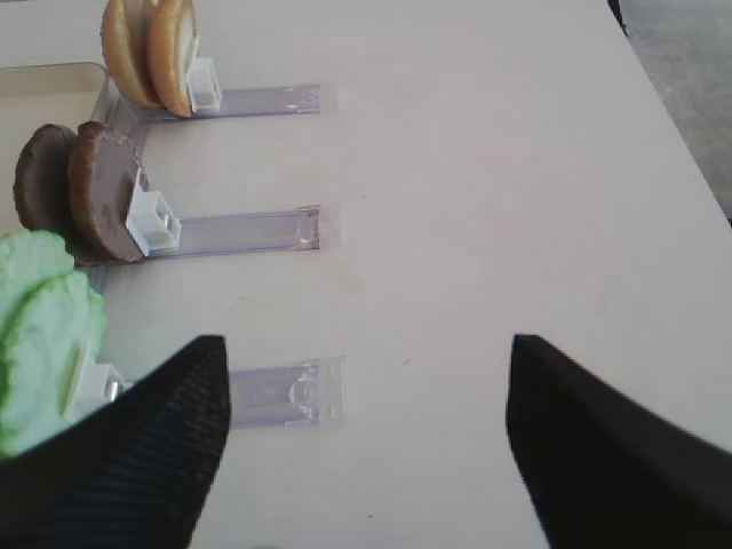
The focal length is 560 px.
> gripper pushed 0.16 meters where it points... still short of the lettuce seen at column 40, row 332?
No
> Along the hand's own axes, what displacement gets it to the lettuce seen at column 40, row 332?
Move the gripper 6.0 inches to the left, 2.4 inches down and 5.0 inches forward.
